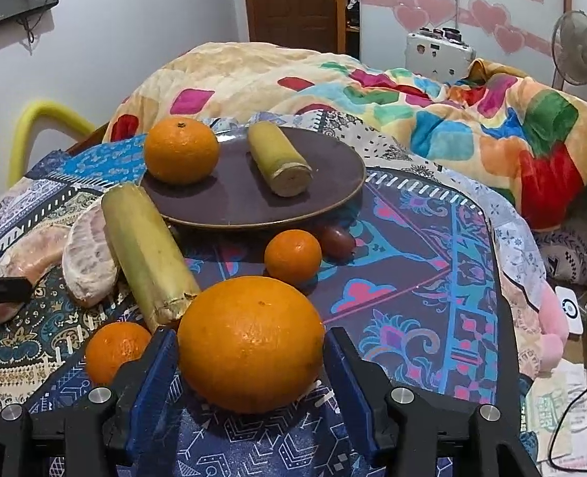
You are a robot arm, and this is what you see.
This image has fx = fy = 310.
Distance (pixel (394, 181), pixel (120, 220)) (cm): 22.6
depth diff pixel (474, 186) - pixel (394, 181) (cm): 15.7
pixel (273, 170) depth (cm): 22.8
